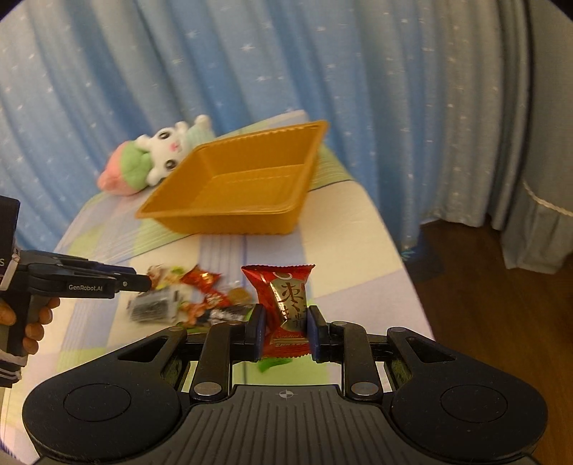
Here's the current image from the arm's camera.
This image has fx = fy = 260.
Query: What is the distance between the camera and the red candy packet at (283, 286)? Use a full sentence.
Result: The red candy packet at (283, 286) lies at roughly 5.5 inches from the camera.
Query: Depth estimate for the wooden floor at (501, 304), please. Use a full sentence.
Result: From the viewpoint of this photo, the wooden floor at (501, 304) is 33.0 inches away.
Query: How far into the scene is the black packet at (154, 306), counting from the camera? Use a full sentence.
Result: Looking through the camera, the black packet at (154, 306) is about 11.7 inches away.
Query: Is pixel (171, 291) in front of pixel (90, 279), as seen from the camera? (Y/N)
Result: N.
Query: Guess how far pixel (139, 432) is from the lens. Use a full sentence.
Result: The estimated depth of pixel (139, 432) from the camera is 1.5 inches.
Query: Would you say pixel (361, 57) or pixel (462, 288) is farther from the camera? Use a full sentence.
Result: Between pixel (361, 57) and pixel (462, 288), the more distant from the lens is pixel (462, 288).
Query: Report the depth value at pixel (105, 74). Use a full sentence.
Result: From where the picture was taken, pixel (105, 74) is about 22.7 inches away.
